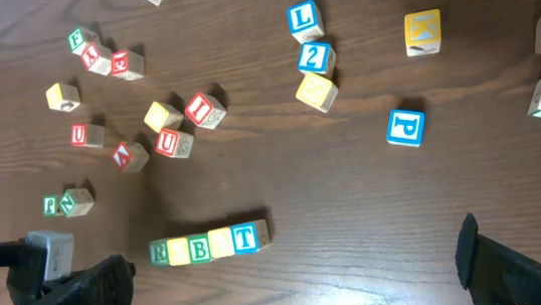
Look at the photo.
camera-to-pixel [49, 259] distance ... 12.1 in
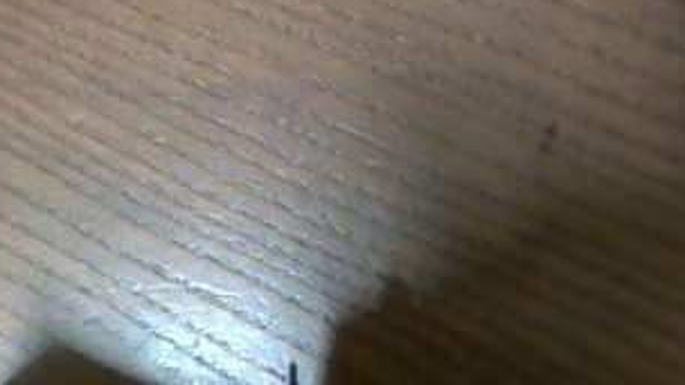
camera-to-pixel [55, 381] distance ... 4.8 in
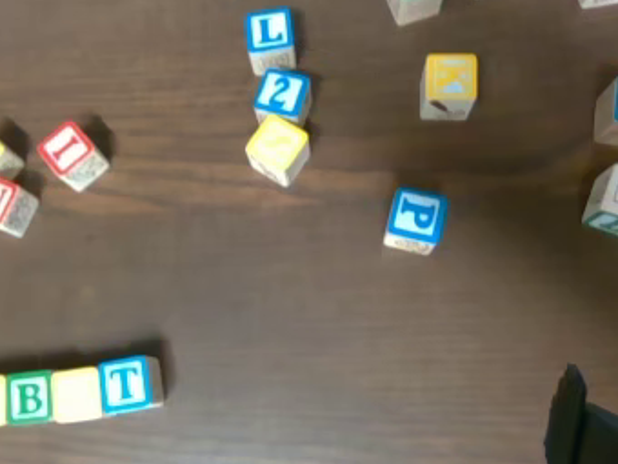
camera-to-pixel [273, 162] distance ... 14.6 in
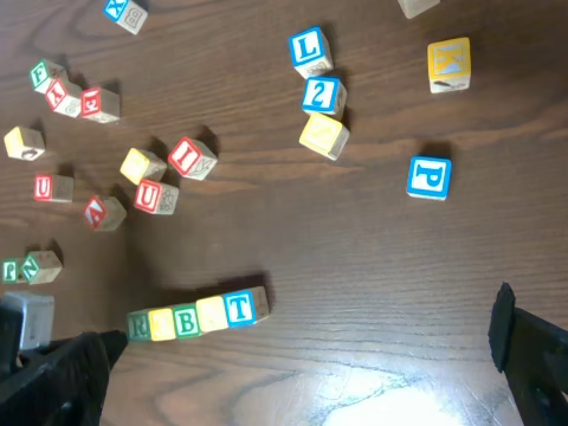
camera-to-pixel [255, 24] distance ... 15.5 in
